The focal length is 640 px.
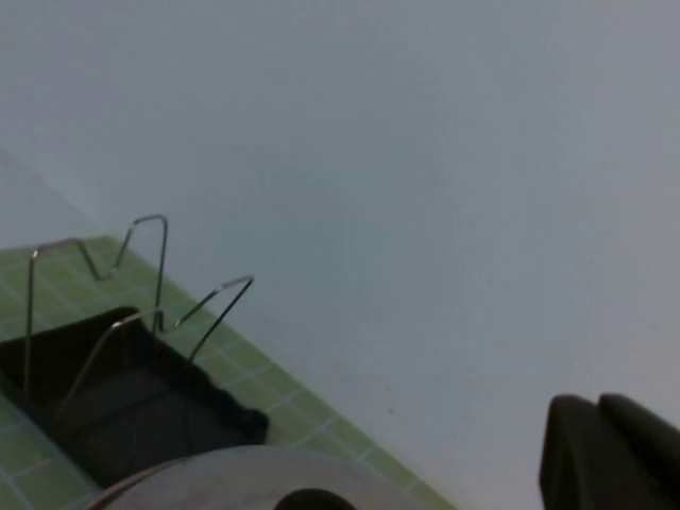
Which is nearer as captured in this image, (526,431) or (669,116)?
(669,116)

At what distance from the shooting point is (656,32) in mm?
395

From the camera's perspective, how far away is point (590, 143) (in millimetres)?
433

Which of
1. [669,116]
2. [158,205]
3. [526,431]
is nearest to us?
[669,116]

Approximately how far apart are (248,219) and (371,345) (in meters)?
0.19

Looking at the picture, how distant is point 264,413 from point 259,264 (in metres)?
0.16

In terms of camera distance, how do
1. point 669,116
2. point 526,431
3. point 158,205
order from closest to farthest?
point 669,116 → point 526,431 → point 158,205

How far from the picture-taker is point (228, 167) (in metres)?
0.67

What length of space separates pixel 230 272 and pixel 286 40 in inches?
10.07

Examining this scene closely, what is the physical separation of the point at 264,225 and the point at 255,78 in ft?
0.47

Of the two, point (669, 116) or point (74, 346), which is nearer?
point (669, 116)

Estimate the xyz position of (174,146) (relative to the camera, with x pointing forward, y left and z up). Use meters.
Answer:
(0.722, 0.182, 0.137)

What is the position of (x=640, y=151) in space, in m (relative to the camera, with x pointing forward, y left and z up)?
(0.414, -0.192, 0.075)

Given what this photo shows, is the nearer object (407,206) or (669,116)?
(669,116)

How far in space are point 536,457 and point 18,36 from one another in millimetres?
812

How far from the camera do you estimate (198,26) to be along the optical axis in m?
0.66

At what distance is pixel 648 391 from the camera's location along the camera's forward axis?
44.7 cm

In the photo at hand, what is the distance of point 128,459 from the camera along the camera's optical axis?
518 millimetres

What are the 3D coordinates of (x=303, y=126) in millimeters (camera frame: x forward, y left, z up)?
(597, 32, 132)

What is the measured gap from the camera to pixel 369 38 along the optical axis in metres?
0.53

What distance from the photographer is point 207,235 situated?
0.72m

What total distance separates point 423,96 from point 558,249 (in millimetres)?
159

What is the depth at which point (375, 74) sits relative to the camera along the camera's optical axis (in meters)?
0.54
